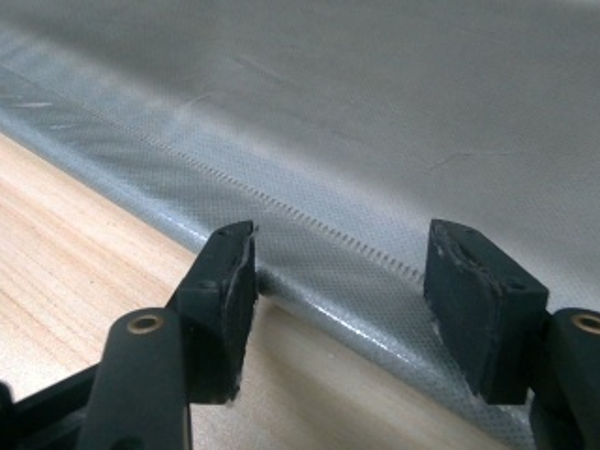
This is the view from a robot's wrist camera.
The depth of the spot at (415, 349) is 89 mm.
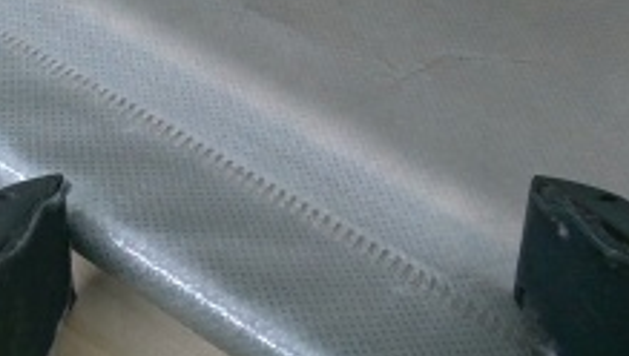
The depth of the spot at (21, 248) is 69 mm.
